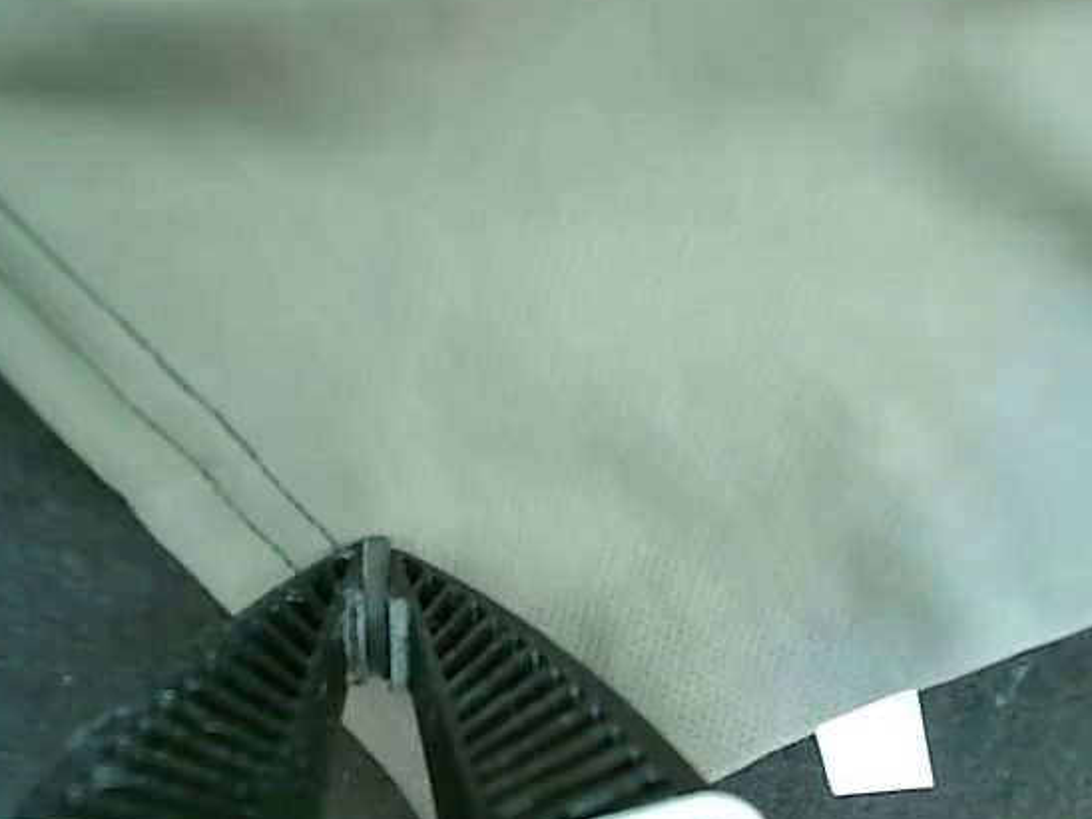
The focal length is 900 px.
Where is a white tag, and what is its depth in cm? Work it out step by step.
Location: (875, 744)
Endpoints: (821, 757), (925, 738)
Size in the image = √((925 - 821)² + (757 - 738)²) = 106 px
Physical size ≈ 1.9 cm
Depth = focal length · physical size / size in the image = 900 · 1.9 / 106 = 16.1 cm
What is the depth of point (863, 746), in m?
0.17
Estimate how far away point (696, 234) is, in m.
0.14
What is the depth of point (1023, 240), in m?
0.15
